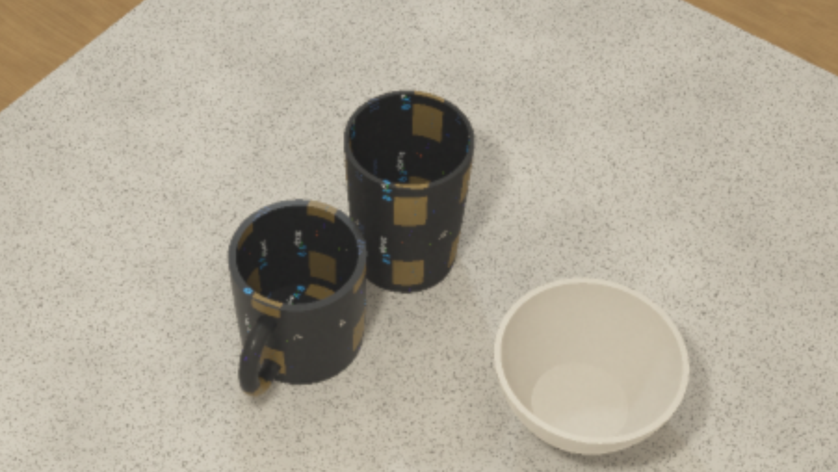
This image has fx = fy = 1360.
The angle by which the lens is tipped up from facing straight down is 37 degrees.
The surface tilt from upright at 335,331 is 1 degree.
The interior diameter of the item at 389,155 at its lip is 6.2 cm.
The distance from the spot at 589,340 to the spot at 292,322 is 16.3 cm.
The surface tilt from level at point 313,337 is 89 degrees.
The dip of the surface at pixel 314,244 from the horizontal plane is 89 degrees.
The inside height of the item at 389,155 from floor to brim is 9.4 cm.
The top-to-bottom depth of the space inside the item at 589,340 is 4.6 cm.
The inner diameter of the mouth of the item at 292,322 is 6.2 cm.
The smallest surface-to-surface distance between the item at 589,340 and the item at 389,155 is 5.6 cm.
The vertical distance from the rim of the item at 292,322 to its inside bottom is 6.9 cm.
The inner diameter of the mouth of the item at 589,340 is 9.0 cm.
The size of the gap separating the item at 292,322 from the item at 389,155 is 1.1 cm.
